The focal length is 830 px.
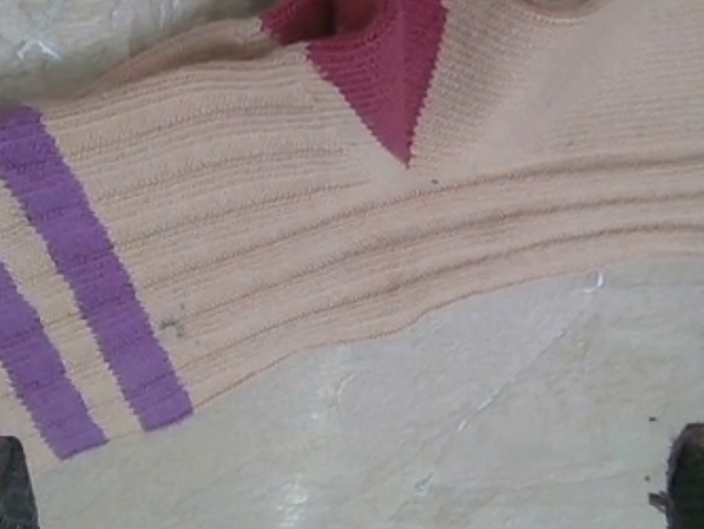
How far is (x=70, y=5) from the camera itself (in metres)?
0.156

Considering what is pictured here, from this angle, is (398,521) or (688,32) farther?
(398,521)

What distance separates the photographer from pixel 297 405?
0.738 feet

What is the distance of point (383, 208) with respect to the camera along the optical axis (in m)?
0.190

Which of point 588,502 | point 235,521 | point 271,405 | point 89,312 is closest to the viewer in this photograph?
point 89,312

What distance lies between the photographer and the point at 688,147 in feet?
0.661

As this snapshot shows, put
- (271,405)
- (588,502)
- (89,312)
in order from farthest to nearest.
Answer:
1. (588,502)
2. (271,405)
3. (89,312)

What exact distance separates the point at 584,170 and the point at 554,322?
0.051 meters

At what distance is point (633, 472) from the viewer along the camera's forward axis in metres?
0.277

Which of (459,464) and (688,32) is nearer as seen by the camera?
(688,32)

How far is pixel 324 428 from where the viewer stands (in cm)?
23.2

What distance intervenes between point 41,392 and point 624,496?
0.630 ft

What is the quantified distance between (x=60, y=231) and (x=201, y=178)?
0.031 m

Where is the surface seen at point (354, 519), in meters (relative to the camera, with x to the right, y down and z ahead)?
(0.001, 0.076, 0.255)

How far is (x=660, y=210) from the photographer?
20.8cm

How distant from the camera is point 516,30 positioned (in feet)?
0.543

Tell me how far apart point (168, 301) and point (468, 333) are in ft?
0.274

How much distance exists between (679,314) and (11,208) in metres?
0.184

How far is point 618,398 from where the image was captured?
25.6 centimetres

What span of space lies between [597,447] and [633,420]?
1.4 cm

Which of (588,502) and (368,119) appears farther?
(588,502)

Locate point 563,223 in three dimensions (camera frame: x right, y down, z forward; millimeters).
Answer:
(52, -10, 204)

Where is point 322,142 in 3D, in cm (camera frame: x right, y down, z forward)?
(-0.6, -2.5, 17.1)
